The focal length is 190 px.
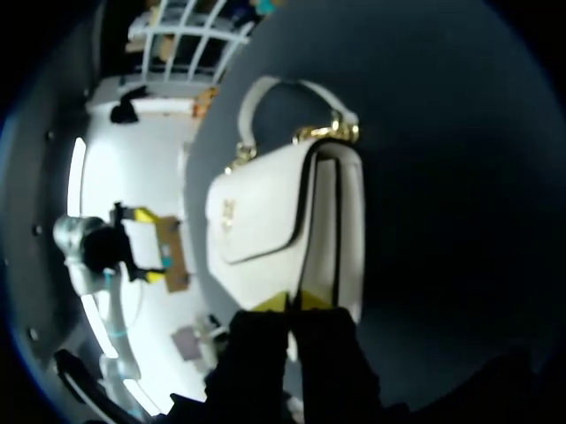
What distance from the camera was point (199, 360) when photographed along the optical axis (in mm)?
2171

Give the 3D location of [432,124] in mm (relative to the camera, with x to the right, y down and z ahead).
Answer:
(80, -54, 74)

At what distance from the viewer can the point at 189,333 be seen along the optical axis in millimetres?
2110

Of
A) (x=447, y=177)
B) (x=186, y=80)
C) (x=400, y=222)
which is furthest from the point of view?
(x=186, y=80)

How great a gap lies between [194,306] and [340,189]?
117.68 inches

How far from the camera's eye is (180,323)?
2.137m

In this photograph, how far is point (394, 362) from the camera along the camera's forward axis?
3.94 inches

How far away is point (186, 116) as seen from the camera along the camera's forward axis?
92.99 inches

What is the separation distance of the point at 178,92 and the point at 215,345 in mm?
4200

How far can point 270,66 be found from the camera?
188 mm

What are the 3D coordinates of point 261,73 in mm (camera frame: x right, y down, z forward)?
(-43, -206, 205)

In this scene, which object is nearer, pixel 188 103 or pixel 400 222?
pixel 400 222

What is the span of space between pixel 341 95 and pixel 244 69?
244mm

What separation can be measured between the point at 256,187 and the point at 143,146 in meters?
2.966

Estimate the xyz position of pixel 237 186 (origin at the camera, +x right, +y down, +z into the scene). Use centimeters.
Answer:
(-4.5, -2.7, 15.1)

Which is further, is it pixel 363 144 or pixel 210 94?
pixel 210 94

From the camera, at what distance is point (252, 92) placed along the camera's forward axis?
7.71 inches

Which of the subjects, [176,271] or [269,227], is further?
[176,271]

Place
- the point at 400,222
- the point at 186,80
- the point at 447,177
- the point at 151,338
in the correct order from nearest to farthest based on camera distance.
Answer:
1. the point at 447,177
2. the point at 400,222
3. the point at 151,338
4. the point at 186,80

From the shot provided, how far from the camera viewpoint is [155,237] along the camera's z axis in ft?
6.878

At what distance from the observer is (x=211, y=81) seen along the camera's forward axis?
100.92 inches

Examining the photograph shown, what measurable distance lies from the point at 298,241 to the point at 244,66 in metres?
0.333

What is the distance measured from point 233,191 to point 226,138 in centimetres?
21.7
